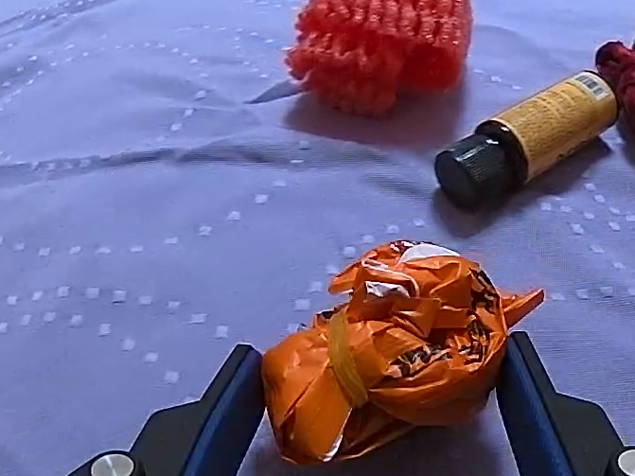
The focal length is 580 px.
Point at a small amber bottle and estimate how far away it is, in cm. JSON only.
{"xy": [531, 136], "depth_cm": 17.0}
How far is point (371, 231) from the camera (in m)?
0.172
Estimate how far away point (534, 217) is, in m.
0.173
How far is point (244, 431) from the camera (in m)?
0.102
